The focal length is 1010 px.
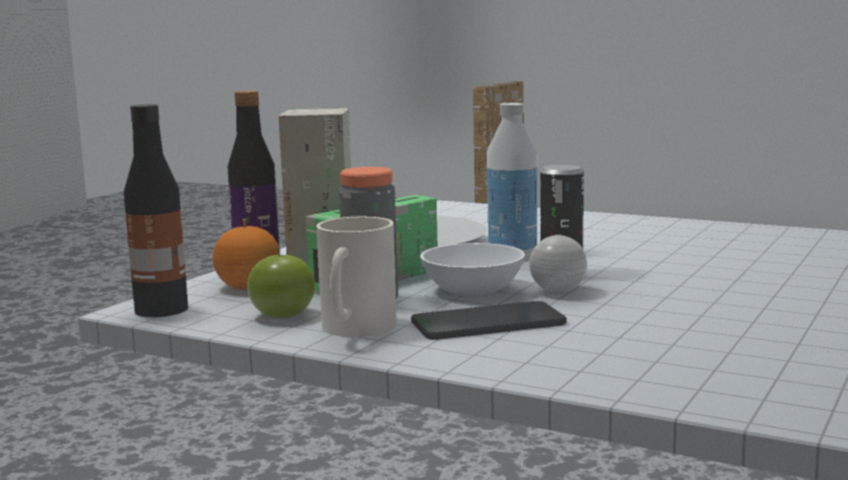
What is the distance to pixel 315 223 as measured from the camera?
1.173 metres

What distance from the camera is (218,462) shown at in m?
2.639

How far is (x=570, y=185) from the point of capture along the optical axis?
3.960ft

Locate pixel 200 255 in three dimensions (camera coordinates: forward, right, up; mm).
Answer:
(4980, -1098, -76)

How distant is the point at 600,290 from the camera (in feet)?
3.875

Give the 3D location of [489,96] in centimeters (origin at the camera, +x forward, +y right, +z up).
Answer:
(381.9, 24.7, 54.1)

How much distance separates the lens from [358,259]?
3.333 feet

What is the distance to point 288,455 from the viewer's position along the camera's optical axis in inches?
105.12

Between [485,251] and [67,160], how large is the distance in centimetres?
551.6

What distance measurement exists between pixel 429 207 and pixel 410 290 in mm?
123

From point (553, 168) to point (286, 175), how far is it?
1.067 ft

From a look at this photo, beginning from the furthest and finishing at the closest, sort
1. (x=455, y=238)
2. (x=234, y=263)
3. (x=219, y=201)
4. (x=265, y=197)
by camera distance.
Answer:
(x=219, y=201) > (x=455, y=238) > (x=265, y=197) > (x=234, y=263)

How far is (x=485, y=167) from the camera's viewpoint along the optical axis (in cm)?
384.8

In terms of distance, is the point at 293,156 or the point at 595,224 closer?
the point at 293,156

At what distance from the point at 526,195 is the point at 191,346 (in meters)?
0.487

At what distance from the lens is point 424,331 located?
1.023 m

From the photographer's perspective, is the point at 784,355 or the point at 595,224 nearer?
the point at 784,355

